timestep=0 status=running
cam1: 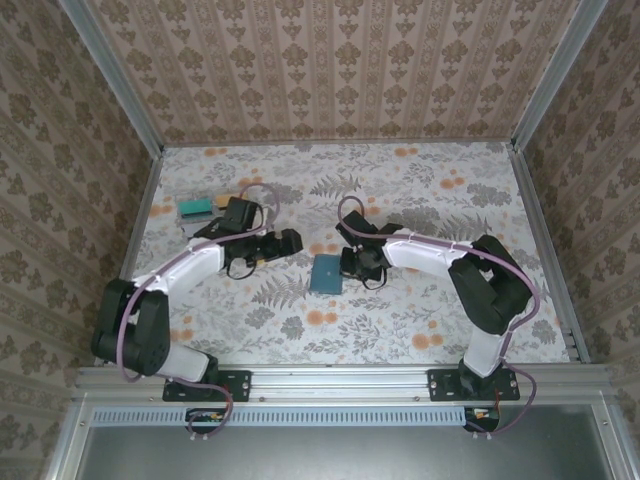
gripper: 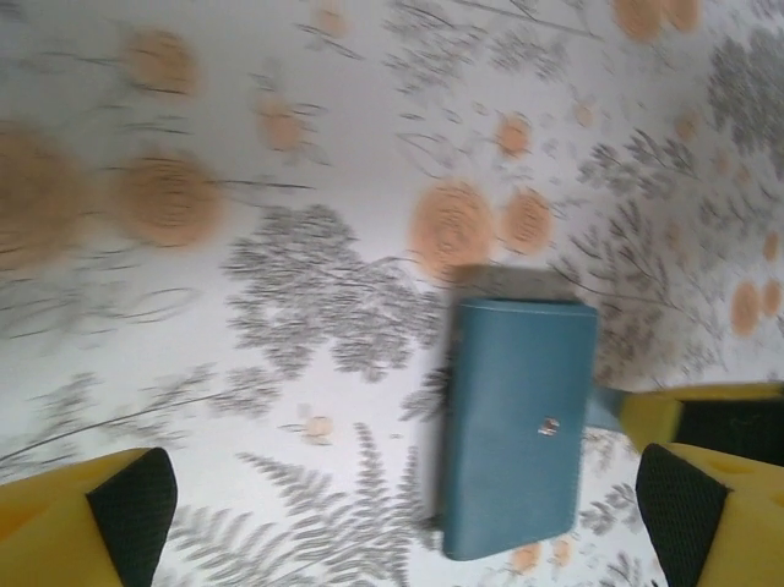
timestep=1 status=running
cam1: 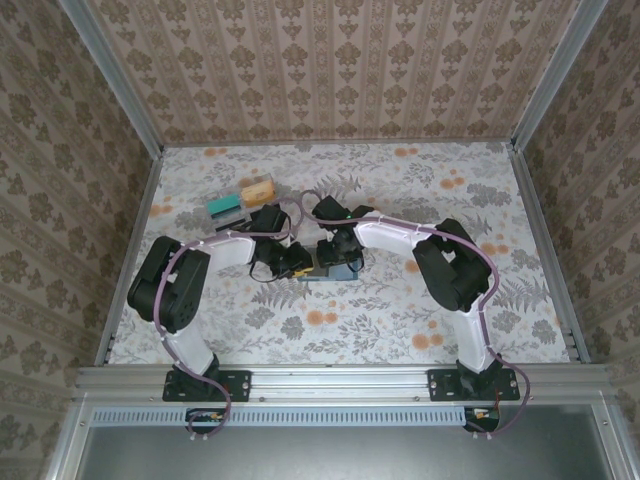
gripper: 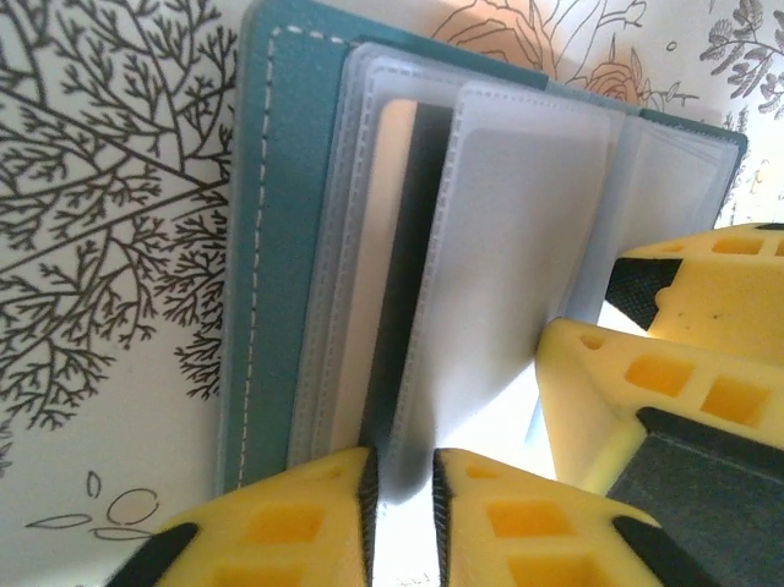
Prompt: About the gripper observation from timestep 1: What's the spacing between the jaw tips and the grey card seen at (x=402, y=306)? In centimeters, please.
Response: 3.5 cm.

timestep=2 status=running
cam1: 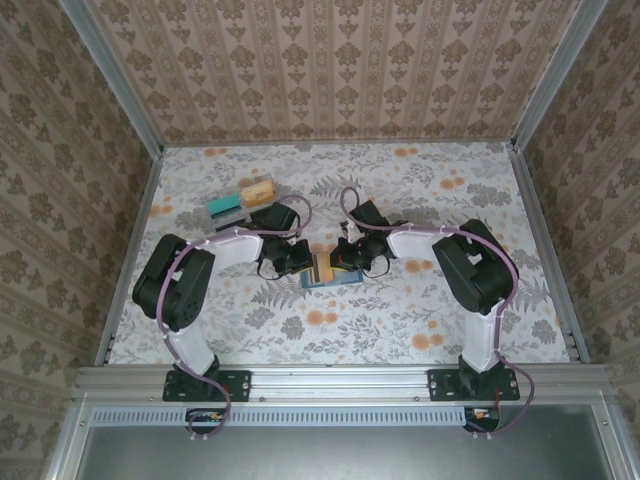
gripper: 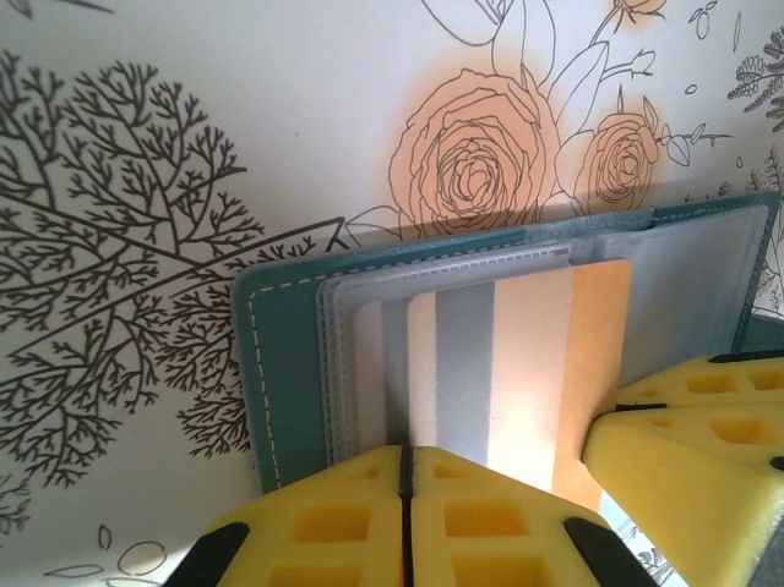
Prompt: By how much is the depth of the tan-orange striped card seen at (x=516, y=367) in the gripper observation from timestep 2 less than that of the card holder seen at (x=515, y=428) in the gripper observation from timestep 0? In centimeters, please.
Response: 9.5 cm.

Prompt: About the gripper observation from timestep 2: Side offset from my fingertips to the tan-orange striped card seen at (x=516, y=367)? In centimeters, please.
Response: Right by 2.3 cm.

